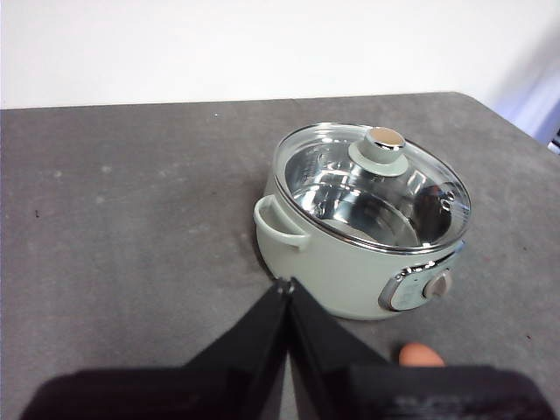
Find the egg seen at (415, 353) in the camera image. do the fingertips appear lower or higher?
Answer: higher
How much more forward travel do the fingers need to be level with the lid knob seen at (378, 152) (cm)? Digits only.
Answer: 30.5
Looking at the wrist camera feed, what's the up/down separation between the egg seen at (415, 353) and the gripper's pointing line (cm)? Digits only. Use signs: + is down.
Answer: +21.8
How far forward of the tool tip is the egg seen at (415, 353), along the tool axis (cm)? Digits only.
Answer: 22.7
